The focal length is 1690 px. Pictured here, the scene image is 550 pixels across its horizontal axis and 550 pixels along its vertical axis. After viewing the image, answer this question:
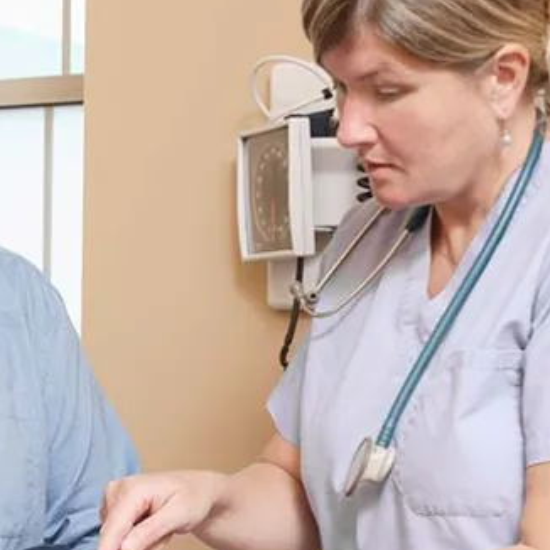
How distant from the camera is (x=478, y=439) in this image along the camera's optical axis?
1.53m

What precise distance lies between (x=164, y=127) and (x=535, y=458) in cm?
93

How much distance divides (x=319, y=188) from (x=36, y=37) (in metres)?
1.00

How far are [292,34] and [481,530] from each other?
856mm

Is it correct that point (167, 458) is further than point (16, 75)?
No

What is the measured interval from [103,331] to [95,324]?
2 cm

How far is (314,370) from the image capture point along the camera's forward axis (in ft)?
5.78

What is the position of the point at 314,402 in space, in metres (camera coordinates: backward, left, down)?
(-1.73, -0.04, 0.13)

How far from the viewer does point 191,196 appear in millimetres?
2235

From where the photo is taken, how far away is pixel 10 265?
6.20ft

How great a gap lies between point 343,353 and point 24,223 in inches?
50.2

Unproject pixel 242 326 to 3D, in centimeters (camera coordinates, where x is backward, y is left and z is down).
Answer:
(-221, 4, 7)

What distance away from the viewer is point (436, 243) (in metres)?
1.72

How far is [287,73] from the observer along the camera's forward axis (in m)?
2.15

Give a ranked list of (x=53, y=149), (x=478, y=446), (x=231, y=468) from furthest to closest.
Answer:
(x=53, y=149) → (x=231, y=468) → (x=478, y=446)

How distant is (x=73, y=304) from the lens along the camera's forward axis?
9.41ft

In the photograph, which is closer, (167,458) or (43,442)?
(43,442)

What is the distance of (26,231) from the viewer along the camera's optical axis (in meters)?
2.89

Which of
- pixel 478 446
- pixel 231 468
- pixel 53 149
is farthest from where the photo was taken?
pixel 53 149

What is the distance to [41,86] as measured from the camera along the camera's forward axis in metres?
2.84

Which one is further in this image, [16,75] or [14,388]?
[16,75]

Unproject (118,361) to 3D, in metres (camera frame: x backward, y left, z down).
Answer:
(-2.27, 0.21, 0.12)

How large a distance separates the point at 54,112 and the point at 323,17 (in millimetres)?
1304
